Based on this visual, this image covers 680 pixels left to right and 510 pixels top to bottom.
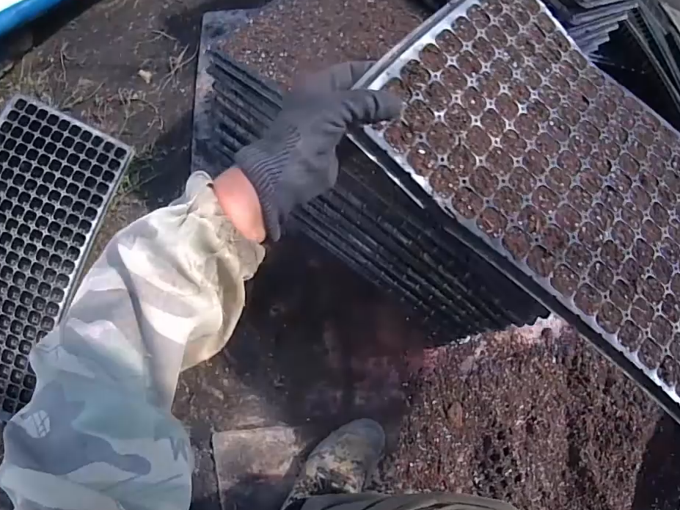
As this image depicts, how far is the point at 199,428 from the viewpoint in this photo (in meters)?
0.666

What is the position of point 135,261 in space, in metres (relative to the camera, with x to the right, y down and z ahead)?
(-0.129, 0.001, 0.265)

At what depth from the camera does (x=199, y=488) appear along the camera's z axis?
24.86 inches

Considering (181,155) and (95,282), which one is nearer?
(95,282)

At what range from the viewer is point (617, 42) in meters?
0.942

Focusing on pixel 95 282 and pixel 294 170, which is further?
pixel 294 170

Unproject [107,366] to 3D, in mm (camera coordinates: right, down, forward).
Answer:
(-141, 63, 241)

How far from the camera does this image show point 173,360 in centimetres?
25.0

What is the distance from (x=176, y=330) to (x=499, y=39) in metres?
0.369

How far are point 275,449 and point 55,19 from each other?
1.143 meters

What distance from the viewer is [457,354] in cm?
76.0

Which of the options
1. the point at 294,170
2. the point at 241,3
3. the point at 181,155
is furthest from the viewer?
the point at 241,3

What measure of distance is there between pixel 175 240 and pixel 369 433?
0.500 metres

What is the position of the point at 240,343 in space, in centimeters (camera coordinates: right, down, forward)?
(-16.5, 14.2, 72.1)

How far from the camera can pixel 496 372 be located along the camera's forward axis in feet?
2.485

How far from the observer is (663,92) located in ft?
2.702

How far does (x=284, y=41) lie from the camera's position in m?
0.532

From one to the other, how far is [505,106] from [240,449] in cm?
60.9

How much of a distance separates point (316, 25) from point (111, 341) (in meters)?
0.476

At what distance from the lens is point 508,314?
542mm

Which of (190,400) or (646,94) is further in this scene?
(646,94)

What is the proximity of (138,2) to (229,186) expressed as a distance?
1.046m

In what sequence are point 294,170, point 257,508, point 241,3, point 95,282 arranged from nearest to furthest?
point 95,282 → point 294,170 → point 257,508 → point 241,3
